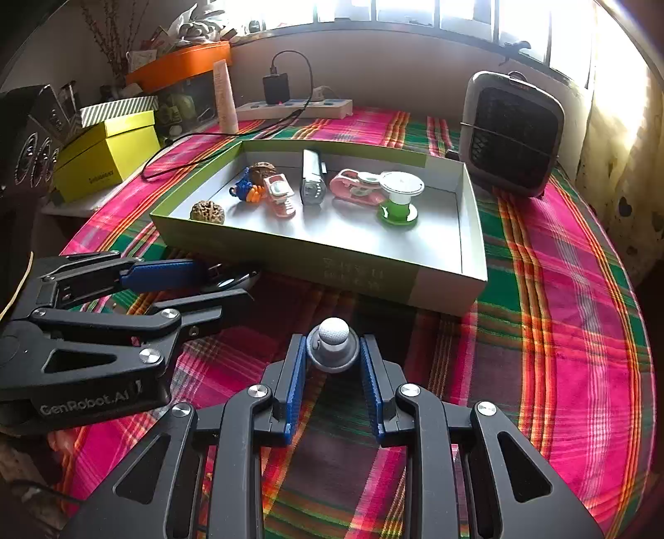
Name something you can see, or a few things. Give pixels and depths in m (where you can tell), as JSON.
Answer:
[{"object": "white ball", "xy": [332, 331], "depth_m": 0.103}, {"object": "dark heater", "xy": [512, 132], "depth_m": 0.181}, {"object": "yellow box", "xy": [108, 153]}, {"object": "green-sided box", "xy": [286, 255], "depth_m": 0.147}]

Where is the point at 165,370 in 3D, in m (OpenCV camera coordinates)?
(-0.050, 0.028, 0.062)

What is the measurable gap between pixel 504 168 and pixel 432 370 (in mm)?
236

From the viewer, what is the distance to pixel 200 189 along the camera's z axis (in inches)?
8.47

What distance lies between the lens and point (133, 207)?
25.3 cm

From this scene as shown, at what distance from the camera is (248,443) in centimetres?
5.6

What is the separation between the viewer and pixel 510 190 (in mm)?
228

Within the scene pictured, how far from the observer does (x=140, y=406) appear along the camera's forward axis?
0.053m

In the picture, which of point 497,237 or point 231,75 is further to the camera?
point 231,75

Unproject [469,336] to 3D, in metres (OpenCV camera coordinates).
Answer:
(0.081, 0.034, 0.131)

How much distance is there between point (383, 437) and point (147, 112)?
61.1 cm

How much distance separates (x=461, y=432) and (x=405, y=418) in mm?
20

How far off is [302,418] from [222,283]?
8.7 cm

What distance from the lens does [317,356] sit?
11.1cm

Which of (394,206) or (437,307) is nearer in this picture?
(437,307)

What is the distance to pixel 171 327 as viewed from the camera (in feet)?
0.268

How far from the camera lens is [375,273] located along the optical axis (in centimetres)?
13.2
